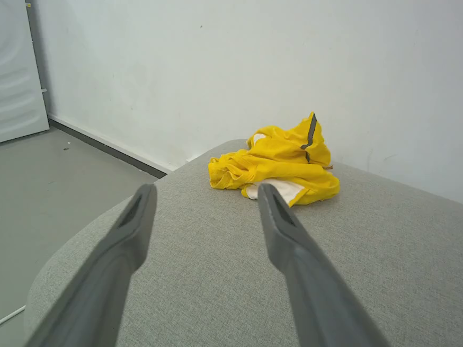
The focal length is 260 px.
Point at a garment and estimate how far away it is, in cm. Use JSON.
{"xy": [284, 161], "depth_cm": 36.3}
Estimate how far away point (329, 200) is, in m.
0.38
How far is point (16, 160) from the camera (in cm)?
114.7
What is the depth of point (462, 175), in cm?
52.9
